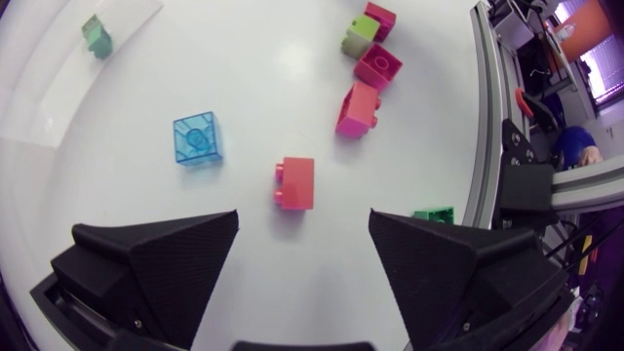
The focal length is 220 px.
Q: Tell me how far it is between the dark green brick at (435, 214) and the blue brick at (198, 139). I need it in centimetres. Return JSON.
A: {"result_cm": 20}
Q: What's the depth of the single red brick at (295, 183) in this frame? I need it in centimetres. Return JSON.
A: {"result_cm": 13}
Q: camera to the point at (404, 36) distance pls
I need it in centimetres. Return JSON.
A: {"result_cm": 21}
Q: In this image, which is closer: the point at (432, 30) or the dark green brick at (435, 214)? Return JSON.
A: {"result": "dark green brick at (435, 214)"}
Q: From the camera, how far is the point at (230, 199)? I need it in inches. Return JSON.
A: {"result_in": 6}
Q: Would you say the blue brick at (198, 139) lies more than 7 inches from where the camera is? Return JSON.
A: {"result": false}
